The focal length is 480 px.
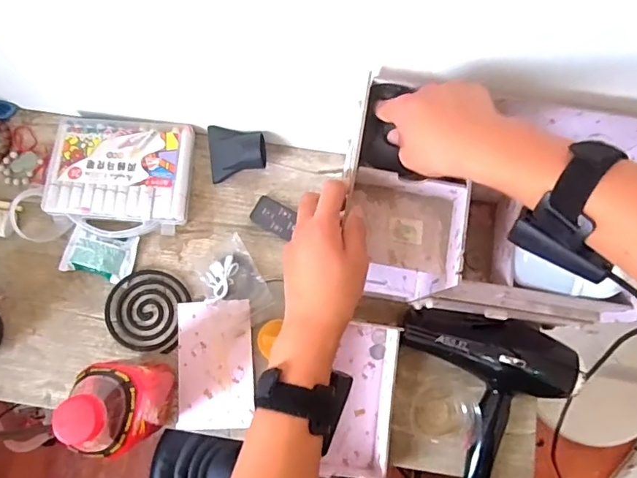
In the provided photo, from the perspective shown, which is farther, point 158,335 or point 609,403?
point 609,403

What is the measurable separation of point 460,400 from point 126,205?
504 mm

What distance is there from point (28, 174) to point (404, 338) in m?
0.56

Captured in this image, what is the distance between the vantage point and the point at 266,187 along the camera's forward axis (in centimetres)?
67.4

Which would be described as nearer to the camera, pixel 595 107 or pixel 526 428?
pixel 595 107

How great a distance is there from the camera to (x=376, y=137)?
47.4 cm

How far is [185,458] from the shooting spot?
0.85 metres

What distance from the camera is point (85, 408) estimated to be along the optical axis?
1.360 ft

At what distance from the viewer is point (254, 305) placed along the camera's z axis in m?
0.62

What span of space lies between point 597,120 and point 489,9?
1.258 feet

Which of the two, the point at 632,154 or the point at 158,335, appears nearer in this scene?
the point at 632,154

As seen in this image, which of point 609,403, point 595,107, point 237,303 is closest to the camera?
point 595,107

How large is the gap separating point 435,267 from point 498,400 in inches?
9.07

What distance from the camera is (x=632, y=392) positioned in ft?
4.49

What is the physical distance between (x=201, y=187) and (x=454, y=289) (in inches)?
14.50

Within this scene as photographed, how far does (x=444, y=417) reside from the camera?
0.62 m

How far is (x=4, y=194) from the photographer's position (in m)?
0.64

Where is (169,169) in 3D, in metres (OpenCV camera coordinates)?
(-0.202, -0.093, 0.640)

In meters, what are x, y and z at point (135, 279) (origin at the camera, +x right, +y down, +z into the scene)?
(-0.247, 0.055, 0.639)

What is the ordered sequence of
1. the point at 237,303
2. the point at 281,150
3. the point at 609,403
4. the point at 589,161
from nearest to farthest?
the point at 589,161, the point at 237,303, the point at 281,150, the point at 609,403

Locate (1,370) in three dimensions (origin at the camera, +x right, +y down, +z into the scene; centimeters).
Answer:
(-41.3, 17.1, 60.5)

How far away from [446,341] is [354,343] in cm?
11.3

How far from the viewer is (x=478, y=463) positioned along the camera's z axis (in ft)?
1.95
